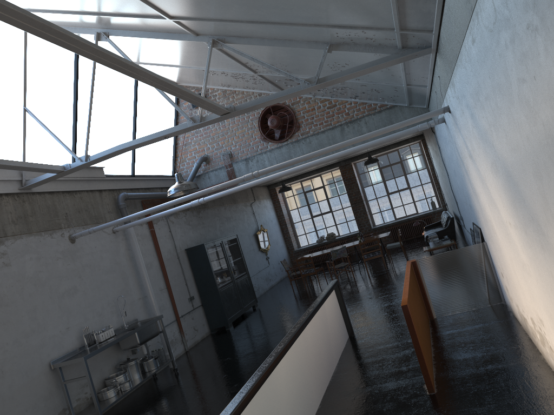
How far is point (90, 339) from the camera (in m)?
8.271
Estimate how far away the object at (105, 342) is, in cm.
829.4
